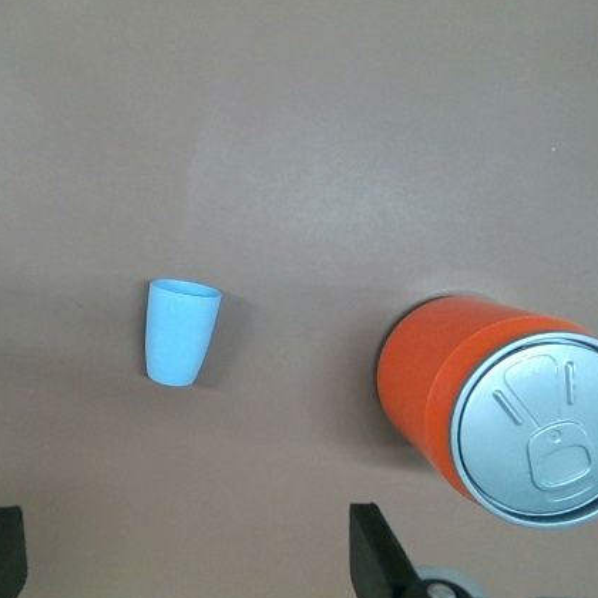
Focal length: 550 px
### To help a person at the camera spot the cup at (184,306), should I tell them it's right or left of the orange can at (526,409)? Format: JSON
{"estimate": "left"}

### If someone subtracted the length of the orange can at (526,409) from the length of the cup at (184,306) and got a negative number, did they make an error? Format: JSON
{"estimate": "no"}

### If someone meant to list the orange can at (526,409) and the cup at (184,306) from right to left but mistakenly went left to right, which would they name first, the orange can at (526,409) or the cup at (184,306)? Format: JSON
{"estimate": "the cup"}

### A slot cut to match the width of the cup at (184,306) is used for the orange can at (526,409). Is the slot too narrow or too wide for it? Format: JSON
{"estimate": "too narrow"}

